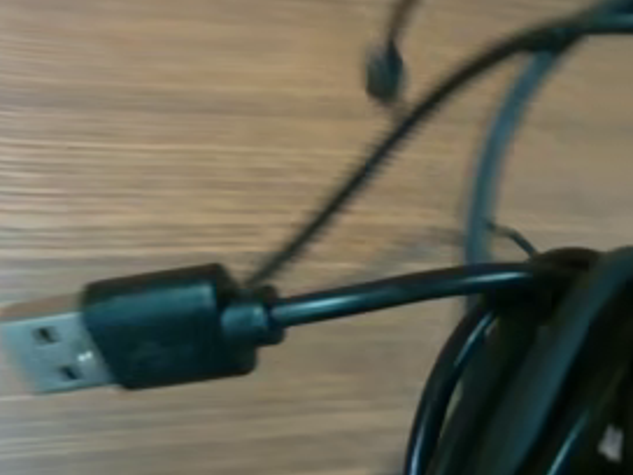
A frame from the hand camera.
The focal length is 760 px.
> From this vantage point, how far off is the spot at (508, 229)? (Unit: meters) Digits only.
0.296
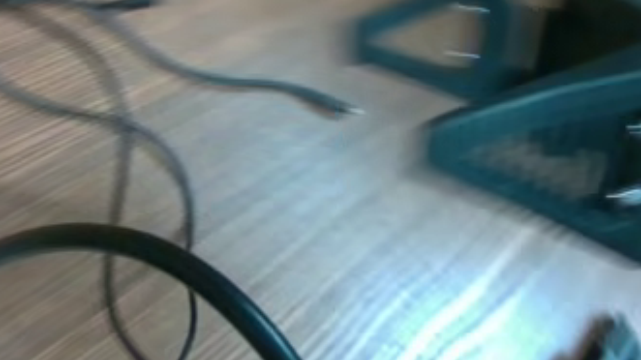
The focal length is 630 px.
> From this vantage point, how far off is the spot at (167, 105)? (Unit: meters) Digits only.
0.364
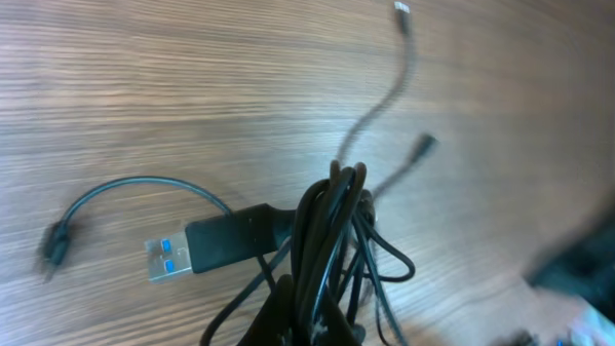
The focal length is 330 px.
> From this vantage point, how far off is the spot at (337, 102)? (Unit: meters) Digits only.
0.283
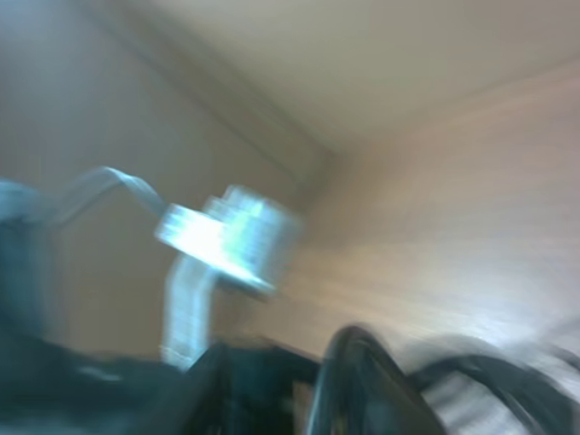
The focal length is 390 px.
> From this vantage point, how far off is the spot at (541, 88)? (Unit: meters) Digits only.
0.513
